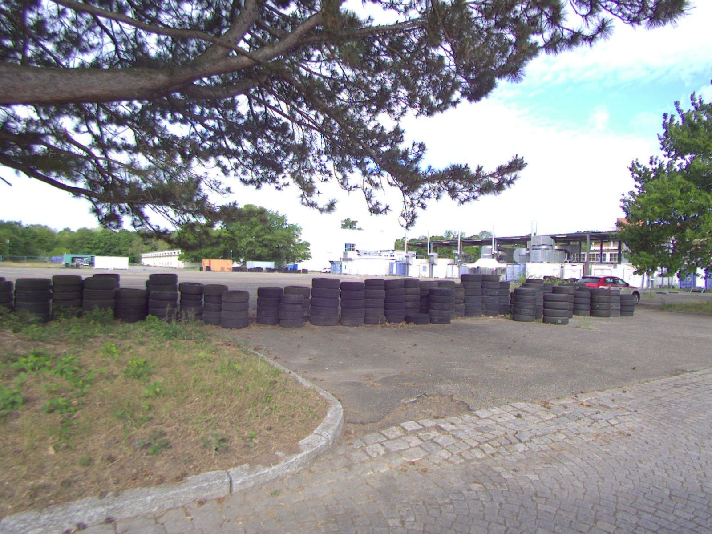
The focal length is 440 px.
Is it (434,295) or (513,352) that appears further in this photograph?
(434,295)

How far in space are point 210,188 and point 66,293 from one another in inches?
199

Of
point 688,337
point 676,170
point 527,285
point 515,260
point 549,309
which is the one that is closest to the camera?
point 688,337

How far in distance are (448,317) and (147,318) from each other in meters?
8.19

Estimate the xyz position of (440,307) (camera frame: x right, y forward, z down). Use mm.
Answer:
(2300, 12076, 1063)

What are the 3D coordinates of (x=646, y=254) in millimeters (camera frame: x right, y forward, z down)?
(12737, 19559, -517)

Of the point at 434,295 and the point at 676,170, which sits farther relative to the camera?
the point at 676,170

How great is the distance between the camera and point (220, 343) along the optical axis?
6801 millimetres

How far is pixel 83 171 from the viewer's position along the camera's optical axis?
8.26 m

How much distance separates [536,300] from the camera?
46.1 feet

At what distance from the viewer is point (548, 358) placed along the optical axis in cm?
751

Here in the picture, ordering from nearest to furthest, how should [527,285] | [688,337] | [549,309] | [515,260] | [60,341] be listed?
[60,341]
[688,337]
[549,309]
[527,285]
[515,260]

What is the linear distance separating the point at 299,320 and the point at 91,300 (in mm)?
4797

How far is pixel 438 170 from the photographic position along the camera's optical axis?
7.97 m

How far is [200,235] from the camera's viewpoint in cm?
1127

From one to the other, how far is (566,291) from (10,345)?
48.4 ft

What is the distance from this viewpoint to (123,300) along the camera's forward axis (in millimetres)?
10137

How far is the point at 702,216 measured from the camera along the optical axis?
17574 mm

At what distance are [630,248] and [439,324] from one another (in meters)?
14.7

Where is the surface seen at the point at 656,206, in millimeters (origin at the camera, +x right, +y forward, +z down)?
(12158, 18081, -2344)

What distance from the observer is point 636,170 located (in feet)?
73.4

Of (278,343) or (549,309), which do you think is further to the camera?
(549,309)

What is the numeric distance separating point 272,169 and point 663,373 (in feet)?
30.8
